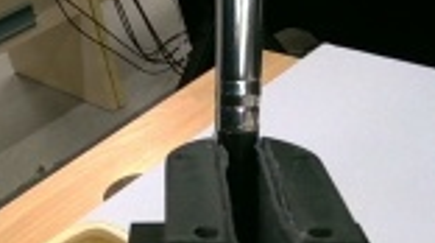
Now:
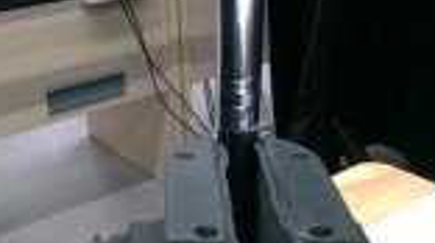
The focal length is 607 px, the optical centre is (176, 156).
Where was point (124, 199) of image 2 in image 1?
[60, 128]
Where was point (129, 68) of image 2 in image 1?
[35, 0]
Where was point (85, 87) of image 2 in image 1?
out of view
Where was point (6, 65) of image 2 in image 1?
out of view
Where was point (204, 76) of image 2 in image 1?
out of view
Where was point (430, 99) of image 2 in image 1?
out of view
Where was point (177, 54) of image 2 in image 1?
out of view
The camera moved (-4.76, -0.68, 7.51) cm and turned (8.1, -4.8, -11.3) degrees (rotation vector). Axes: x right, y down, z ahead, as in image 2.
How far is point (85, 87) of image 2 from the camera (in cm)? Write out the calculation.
Same point in image 1: out of view, so can't triangulate
Depth ≈ 148.4 cm
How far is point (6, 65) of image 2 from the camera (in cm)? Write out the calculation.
Same point in image 1: out of view, so can't triangulate
Depth ≈ 135.1 cm
